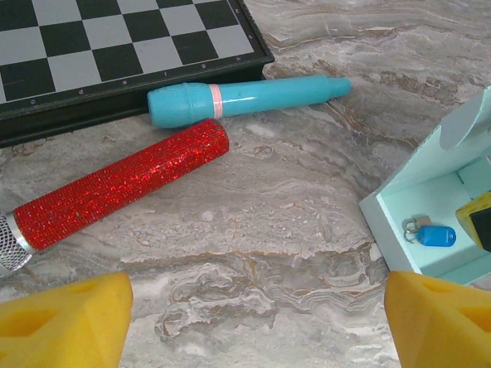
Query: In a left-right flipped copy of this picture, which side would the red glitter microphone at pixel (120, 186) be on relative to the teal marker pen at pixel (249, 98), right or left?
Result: right
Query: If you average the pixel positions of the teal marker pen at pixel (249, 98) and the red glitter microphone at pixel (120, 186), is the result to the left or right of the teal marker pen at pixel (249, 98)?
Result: left
